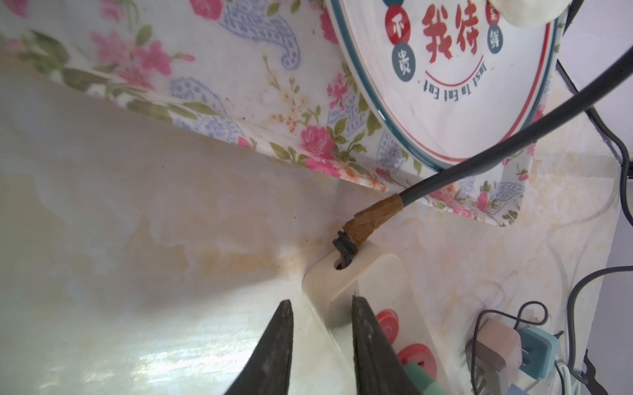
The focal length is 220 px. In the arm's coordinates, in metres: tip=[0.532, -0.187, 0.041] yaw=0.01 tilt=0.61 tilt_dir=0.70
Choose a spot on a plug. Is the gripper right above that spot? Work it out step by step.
Plug: at (497, 361)
Going straight down, the gripper lands at: (318, 315)
Offset right in the image ≈ 0.181 m
Offset up in the image ≈ -0.101 m
Image right, in the arm's axes = (cos(yaw), sin(yaw)) = (cos(0.01), sin(0.01)) = (1.000, 0.010)
Image up, in the arm's axes = (-sin(yaw), cos(yaw)) = (-0.010, 1.000)
Move = offset right × image right + offset up × image up = 0.181 × (1.000, 0.010) + (-0.101) × (-0.010, 1.000) = (0.182, -0.099) m
Target = tip + move = (0.532, -0.187) + (0.182, -0.099) = (0.714, -0.286) m
Distance to move = √(0.182² + (-0.099)²) = 0.207 m
Lined up (within 0.02 m)? 0.207 ≥ 0.02, so no
